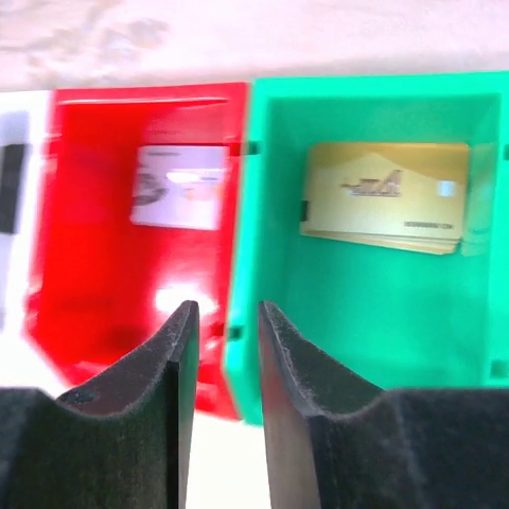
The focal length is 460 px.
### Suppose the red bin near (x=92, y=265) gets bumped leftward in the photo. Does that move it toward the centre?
no

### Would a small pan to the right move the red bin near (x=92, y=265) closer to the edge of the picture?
yes

